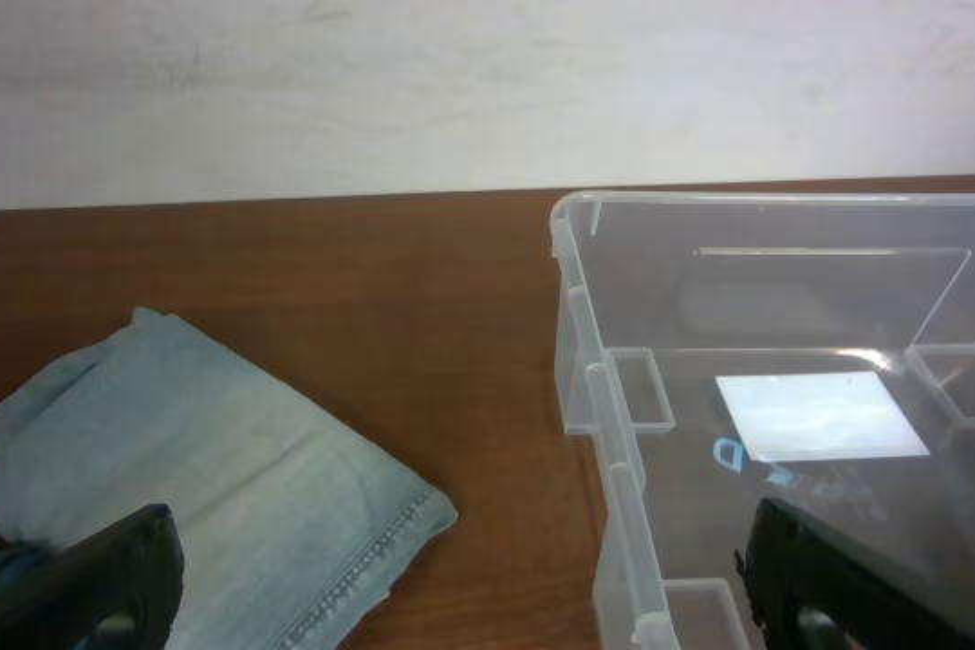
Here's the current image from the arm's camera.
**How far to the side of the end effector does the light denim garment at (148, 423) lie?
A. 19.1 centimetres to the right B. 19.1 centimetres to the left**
B. 19.1 centimetres to the left

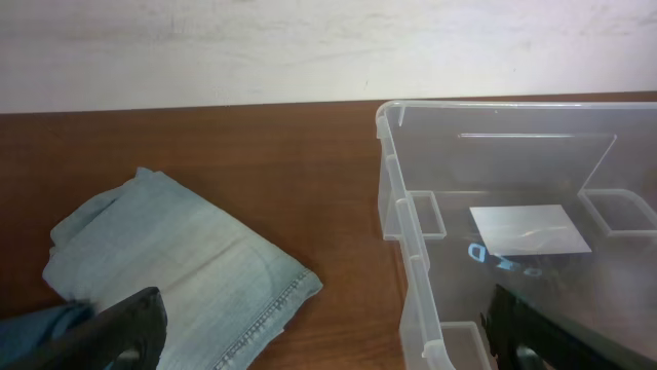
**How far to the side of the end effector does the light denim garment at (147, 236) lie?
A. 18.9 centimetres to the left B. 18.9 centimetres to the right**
A. 18.9 centimetres to the left

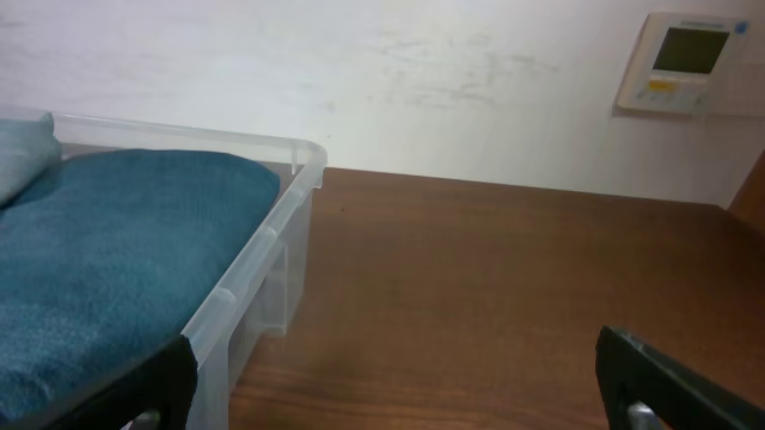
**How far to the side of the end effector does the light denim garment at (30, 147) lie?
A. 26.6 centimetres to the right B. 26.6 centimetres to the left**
B. 26.6 centimetres to the left

